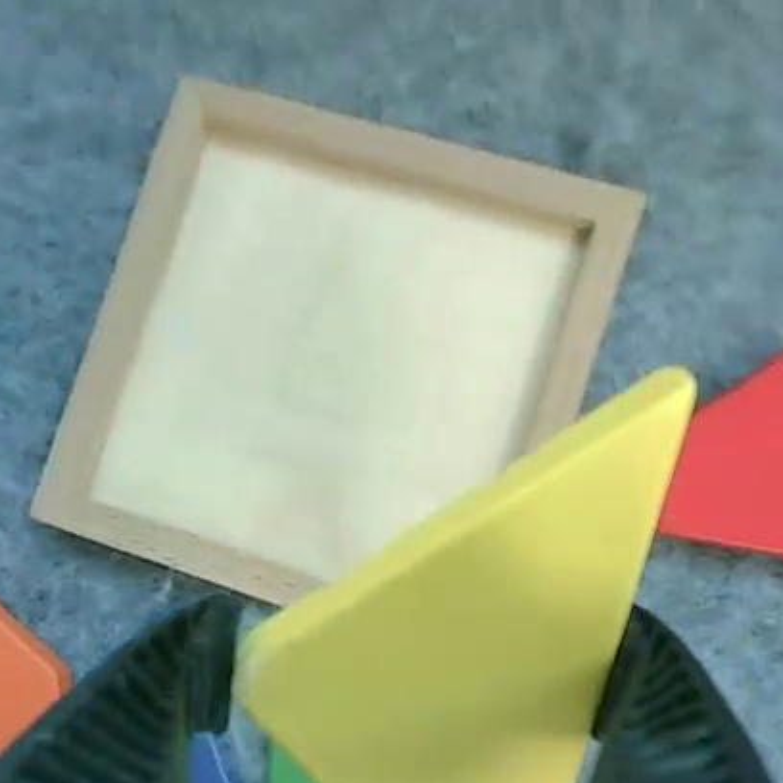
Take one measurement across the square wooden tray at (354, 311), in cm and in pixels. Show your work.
Actual span ~ 12.1 cm
Edge pixels: (257, 595), (416, 134)
Span in pixels = sqrt((416 - 257)**2 + (595 - 134)**2) = 488 px
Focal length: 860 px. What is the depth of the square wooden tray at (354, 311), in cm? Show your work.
Depth = focal length * actual span / span in pixels = 860 * 12.1 / 488 = 21.3 cm
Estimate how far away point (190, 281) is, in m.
0.226
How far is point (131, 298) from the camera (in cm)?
22.2
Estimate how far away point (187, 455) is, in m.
0.221
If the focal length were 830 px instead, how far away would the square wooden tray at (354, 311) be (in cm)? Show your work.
Depth = focal length * actual span / span in pixels = 830 * 12.1 / 488 = 20.6 cm
